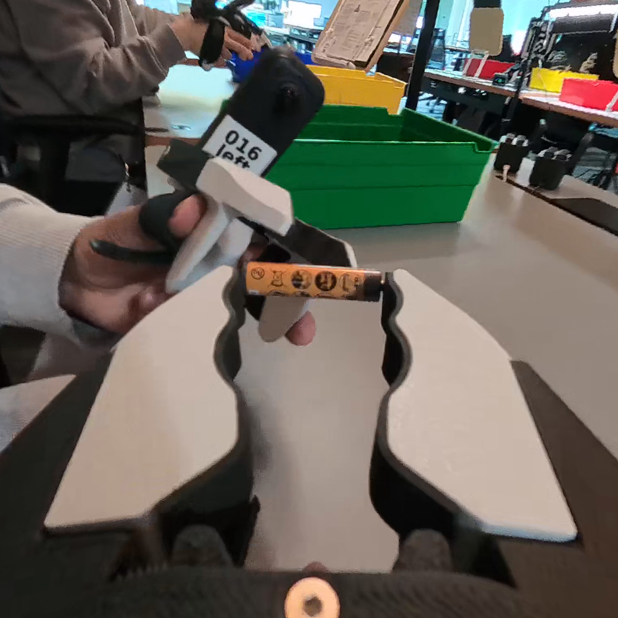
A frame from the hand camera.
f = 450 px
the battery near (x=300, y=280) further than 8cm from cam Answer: Yes.
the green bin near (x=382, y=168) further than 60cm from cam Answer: No.
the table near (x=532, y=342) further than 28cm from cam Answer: Yes.
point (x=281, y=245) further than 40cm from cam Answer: No.
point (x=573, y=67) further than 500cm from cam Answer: No.
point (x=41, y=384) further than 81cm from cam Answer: No.
